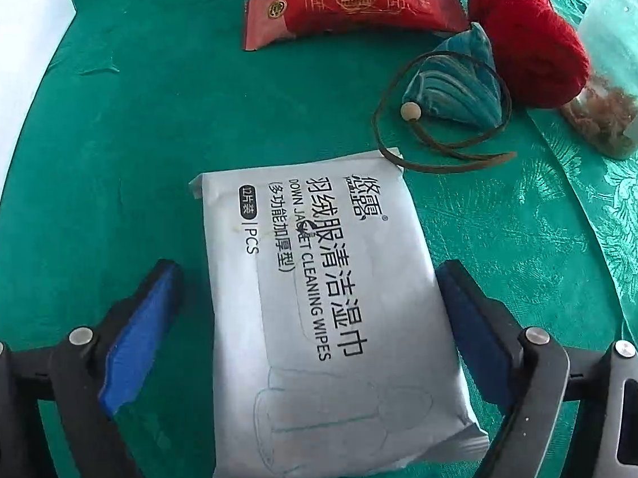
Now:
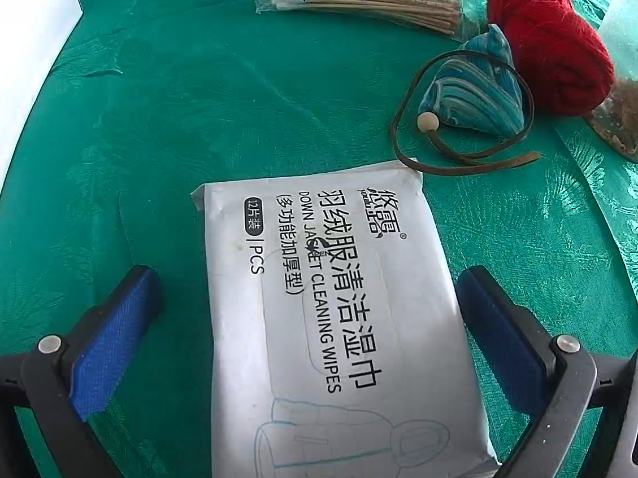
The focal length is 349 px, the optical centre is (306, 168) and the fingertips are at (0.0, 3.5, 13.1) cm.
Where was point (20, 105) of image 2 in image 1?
[19, 102]
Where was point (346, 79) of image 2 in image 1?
[332, 74]
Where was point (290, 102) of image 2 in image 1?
[280, 96]
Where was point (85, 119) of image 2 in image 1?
[84, 115]
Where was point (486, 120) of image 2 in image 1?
[466, 111]
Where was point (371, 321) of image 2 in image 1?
[357, 295]
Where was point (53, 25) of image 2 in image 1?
[48, 24]
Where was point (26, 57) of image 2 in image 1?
[24, 55]
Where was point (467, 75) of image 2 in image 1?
[448, 69]
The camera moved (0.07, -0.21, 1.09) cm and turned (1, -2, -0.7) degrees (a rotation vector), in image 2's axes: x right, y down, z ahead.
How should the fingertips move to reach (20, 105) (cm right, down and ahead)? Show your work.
In image 1: (19, 102)
Lens distortion: large, but it mostly cancels out here
With the camera's turn undone = (19, 102) rotated by (-1, 2, 0.7) degrees = (40, 107)
Shift in x = 40 - 20 = 20 px
Pixels from centre = 40 - 306 = -266 px
Depth = (focal length * move right - pixels from centre * move ahead) / shift = (349 * 0.07 - (-266) * 1.09) / 20 = (24.43 - (-289.94)) / 20 = 314.37 / 20 = 15.7 cm
Right of the camera ~ -17.5 cm
Down from the camera ~ -3.9 cm
Offset = (right, down, depth) - fingertips = (-17.5, -3.9, 15.7) - (0.0, 3.5, 13.1) = (-17.5, -7.4, 2.6) cm
Between the fingers? no
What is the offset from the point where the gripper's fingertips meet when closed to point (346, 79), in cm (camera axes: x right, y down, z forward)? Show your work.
In image 1: (332, 74)
Lens distortion: small
With the camera's turn undone = (332, 74) rotated by (-1, 2, 0.7) degrees = (345, 81)
Shift in y = 81 - 79 = 2 px, too small to triangulate
Estimated depth ~ 17.3 cm
Right of the camera = (x - centre x) * depth / focal length = (346 - 306) * 17.3 / 349 = 2.0 cm
Down from the camera = (y - centre y) * depth / focal length = (79 - 168) * 17.3 / 349 = -4.4 cm
Offset = (right, down, depth) - fingertips = (2.0, -4.4, 17.3) - (0.0, 3.5, 13.1) = (2.0, -7.9, 4.2) cm
Between the fingers? no
